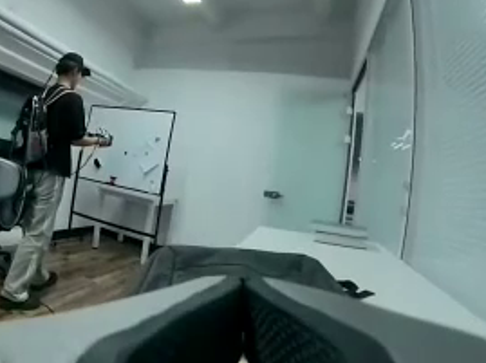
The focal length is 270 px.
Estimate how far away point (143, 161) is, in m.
2.856
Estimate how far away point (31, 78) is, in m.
2.437
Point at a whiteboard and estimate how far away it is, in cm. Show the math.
Position in the image: (132, 161)
Edges: (120, 185), (133, 108)
Size in the image = √((133 − 120)² + (185 − 108)²) = 78 px
Actual size ≈ 88.2 cm
Distance from the camera = focal length × actual size ÷ size in the image = 270 × 88.2 ÷ 78 = 305.3 cm
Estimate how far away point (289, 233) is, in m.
1.271
